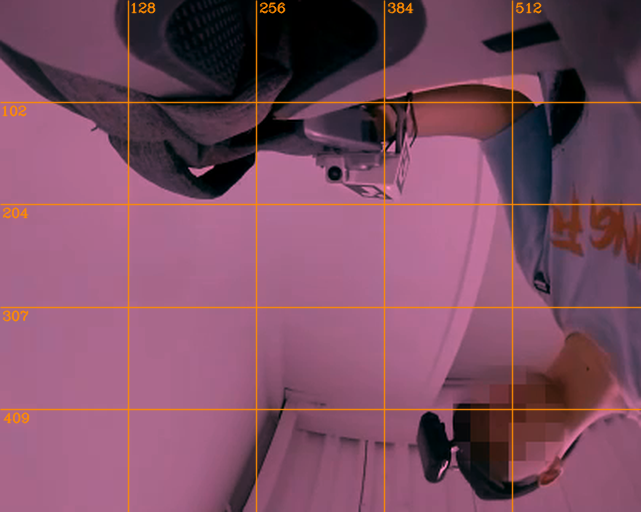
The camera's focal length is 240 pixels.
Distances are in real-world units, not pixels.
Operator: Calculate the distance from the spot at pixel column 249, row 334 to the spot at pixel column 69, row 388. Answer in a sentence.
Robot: They're about 0.86 metres apart.
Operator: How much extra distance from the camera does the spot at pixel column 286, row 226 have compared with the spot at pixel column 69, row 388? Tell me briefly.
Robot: About 0.96 metres.
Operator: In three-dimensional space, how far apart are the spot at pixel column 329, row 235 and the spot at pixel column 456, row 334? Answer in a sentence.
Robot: That's roughly 0.92 metres.
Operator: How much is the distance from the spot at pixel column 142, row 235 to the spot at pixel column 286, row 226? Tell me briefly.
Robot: Straight line: 0.81 metres.
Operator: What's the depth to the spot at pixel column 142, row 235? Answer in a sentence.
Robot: The spot at pixel column 142, row 235 sits about 0.45 metres away.
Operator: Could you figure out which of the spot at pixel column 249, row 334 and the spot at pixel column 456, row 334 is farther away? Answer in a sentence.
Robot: The spot at pixel column 456, row 334 lies farther out.
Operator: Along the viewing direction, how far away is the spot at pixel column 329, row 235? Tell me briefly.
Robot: Roughly 1.23 metres from the viewpoint.
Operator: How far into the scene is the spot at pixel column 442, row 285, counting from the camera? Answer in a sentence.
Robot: I'd estimate 1.25 metres.
